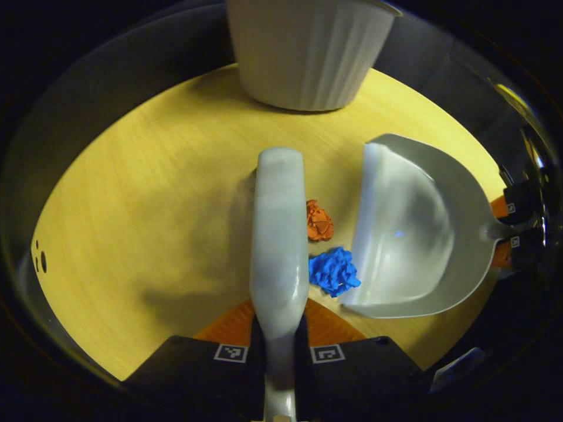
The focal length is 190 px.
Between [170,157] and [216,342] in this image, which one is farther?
[170,157]

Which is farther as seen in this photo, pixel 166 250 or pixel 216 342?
pixel 166 250

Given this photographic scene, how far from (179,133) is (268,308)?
0.24 meters

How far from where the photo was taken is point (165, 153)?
189 mm

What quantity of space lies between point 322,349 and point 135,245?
203 millimetres

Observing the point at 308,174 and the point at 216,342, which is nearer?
the point at 216,342

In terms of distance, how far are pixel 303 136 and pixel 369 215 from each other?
0.409 feet

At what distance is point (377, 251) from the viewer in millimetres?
171

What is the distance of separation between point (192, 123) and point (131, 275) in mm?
226

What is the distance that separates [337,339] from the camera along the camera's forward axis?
7.6cm

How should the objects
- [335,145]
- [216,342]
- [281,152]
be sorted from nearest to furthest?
[216,342] < [281,152] < [335,145]

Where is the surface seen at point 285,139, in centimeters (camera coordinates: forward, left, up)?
(20.0, -0.5, 9.3)

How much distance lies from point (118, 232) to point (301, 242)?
0.678 ft

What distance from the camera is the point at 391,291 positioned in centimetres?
15.8

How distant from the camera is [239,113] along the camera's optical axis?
212mm

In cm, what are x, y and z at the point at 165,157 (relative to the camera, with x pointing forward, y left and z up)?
(18.7, 14.0, 7.4)

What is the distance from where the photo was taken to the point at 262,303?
0.313 feet

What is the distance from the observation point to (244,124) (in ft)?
0.68

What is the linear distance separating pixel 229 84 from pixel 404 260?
0.38 m

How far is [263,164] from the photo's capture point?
140 mm

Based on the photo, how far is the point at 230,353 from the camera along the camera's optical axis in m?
0.06

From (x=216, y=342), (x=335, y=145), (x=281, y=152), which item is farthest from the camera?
(x=335, y=145)

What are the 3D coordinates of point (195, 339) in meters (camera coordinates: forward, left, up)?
(0.066, 0.043, -0.073)
